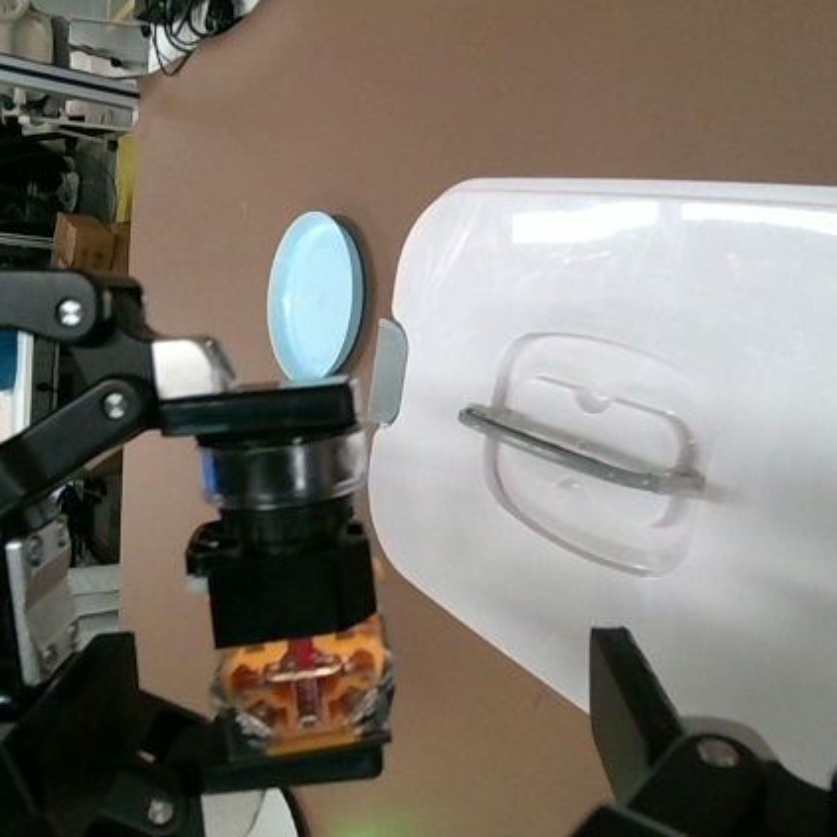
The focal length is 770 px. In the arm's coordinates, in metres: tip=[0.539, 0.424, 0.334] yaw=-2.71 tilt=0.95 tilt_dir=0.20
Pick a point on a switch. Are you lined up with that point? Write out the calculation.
Switch: at (289, 568)
Where the gripper would land if it went straight down: (363, 644)
Error right in the picture ~ 0.006 m (measured parallel to the ground, though from here the point appears left of the landing spot)
Error up in the picture ~ 0.020 m
Picture right, in the arm's axes = (cos(yaw), sin(yaw)) = (cos(-2.71), sin(-2.71)) = (-0.908, -0.418)
Picture up, in the arm's axes = (-sin(yaw), cos(yaw)) = (0.418, -0.908)
Move = error right * picture right + error up * picture up = 0.006 * (-0.908, -0.418) + 0.020 * (0.418, -0.908) = (0.003, -0.021) m
Goal = tip + move = (0.539, 0.424) + (0.003, -0.021) = (0.542, 0.403) m
Length of the move = sqrt(0.003**2 + (-0.021)**2) = 0.021 m
Lined up (within 0.02 m)? 0.021 >= 0.02, so no
